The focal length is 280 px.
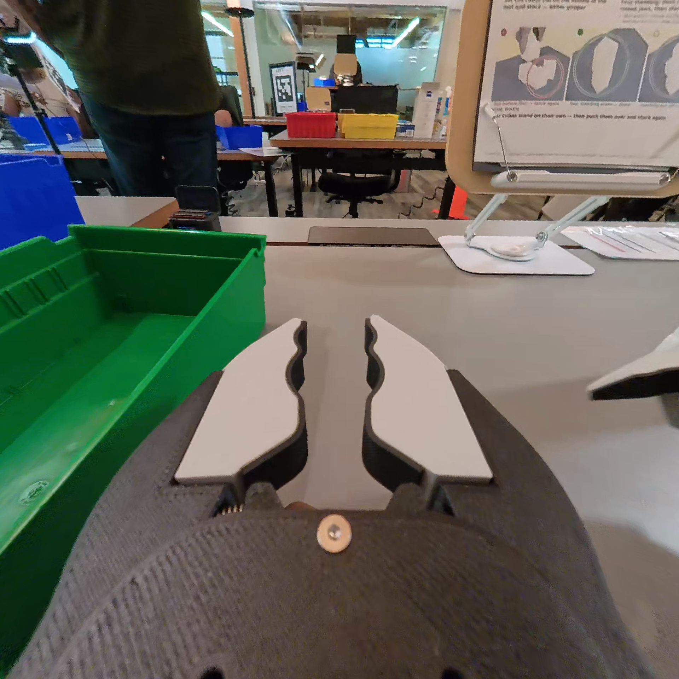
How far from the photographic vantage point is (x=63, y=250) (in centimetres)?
28.7

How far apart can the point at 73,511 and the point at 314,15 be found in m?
7.560

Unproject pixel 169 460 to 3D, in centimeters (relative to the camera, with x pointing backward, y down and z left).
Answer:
(-6.6, 2.8, 3.9)

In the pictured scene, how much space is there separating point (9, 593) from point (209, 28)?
7198 millimetres

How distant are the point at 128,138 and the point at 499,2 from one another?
1.212 metres

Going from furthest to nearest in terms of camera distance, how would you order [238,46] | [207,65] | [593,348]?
[238,46] > [207,65] > [593,348]

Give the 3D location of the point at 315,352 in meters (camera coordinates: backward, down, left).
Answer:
(-0.306, 0.013, 0.026)

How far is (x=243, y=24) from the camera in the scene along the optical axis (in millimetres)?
4729

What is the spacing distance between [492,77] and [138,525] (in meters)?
0.506

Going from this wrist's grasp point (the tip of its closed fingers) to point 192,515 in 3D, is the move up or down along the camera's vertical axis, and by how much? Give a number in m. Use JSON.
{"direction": "down", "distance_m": 0.044}

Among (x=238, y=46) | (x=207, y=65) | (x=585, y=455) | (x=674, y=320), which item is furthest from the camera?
(x=238, y=46)

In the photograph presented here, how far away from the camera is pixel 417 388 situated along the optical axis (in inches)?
3.38

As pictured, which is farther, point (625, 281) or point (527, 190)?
point (625, 281)

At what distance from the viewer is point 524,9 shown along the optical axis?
12.90 inches

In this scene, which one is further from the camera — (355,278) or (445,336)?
(355,278)

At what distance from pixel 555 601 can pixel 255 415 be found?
68mm

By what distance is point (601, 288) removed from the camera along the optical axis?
430 mm

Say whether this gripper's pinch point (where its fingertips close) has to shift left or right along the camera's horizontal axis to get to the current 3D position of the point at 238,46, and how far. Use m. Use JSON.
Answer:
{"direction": "left", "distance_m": 1.615}

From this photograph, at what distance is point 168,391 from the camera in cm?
15.5

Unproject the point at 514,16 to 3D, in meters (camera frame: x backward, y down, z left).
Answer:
(-0.329, -0.374, -0.202)

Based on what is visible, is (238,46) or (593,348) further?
(238,46)

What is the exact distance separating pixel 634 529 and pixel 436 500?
21.9 cm

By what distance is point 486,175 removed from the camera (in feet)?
1.225

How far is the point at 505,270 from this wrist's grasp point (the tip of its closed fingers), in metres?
0.431

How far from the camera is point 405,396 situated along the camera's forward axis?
83 millimetres

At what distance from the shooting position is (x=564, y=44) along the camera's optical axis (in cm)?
33.3

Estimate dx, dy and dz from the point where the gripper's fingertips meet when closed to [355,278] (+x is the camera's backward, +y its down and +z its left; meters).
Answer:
(-0.296, -0.085, -0.026)
